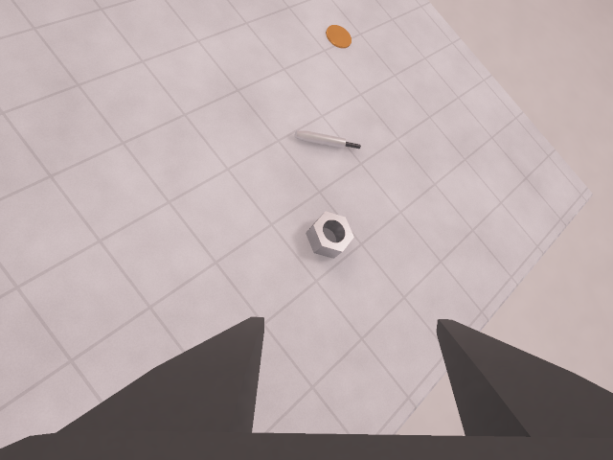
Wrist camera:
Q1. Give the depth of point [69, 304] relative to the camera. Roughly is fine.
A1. 27 centimetres

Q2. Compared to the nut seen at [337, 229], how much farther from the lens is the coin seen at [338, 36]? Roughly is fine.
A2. 8 centimetres

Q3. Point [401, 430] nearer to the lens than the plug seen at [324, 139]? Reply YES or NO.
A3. NO

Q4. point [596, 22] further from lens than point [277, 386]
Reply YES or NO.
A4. YES

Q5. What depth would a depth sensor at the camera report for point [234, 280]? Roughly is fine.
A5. 31 centimetres

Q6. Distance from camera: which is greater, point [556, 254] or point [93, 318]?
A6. point [556, 254]

